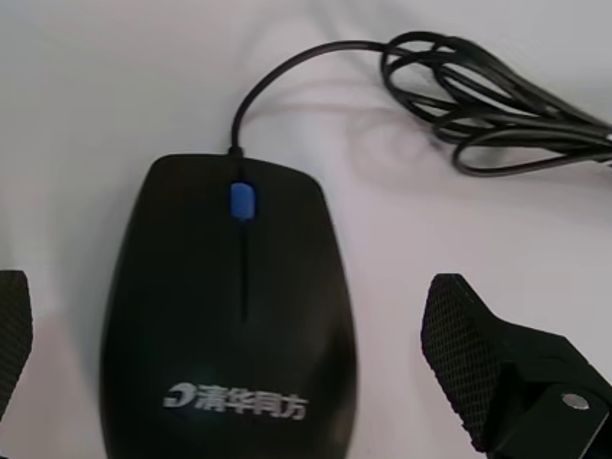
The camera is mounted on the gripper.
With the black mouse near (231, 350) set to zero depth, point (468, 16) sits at 14.1 cm.
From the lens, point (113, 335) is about 15.6 cm away.
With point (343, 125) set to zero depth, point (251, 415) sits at -10.1 cm.
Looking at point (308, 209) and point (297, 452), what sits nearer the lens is point (297, 452).
